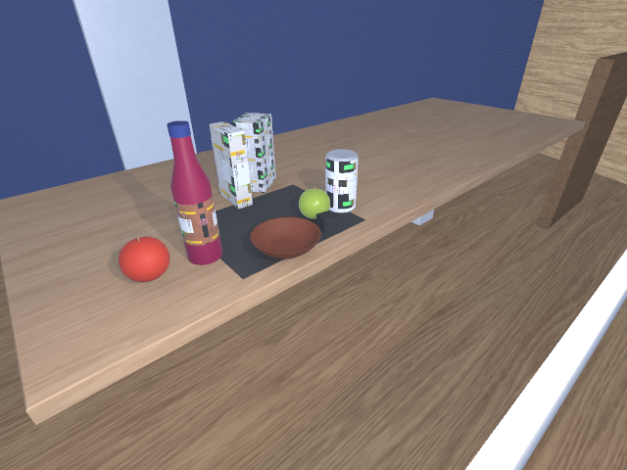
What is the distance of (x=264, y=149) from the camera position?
0.814 meters

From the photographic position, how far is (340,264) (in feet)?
6.380

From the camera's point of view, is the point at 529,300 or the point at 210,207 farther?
the point at 529,300

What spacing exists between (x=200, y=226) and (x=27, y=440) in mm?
1171

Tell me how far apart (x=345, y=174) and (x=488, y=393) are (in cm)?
106.0

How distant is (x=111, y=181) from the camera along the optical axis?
0.922 m

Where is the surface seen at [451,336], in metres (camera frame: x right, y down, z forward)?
(0.586, 0.432, 1.501)

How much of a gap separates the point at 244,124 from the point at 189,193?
30.0cm

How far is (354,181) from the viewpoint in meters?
0.725

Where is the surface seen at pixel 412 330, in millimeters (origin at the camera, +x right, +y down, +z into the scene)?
(432, 415, 1532)

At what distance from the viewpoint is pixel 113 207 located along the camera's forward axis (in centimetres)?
79.6

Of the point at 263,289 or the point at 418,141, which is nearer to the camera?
the point at 263,289

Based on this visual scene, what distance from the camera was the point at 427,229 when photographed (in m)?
2.254

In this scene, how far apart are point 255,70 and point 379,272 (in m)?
1.845

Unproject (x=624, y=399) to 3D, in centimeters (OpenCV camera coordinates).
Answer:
(110.0, 58.0, 124.8)

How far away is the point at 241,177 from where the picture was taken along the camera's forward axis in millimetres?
750

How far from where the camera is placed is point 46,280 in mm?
573

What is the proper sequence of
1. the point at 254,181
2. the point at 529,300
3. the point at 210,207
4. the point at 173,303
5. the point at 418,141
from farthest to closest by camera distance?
1. the point at 529,300
2. the point at 418,141
3. the point at 254,181
4. the point at 210,207
5. the point at 173,303

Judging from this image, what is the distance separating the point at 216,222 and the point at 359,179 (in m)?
0.444

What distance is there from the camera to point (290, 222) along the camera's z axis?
26.68 inches

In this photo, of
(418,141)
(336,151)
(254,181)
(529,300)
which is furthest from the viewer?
(529,300)

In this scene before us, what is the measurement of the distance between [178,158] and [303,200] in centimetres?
26.2
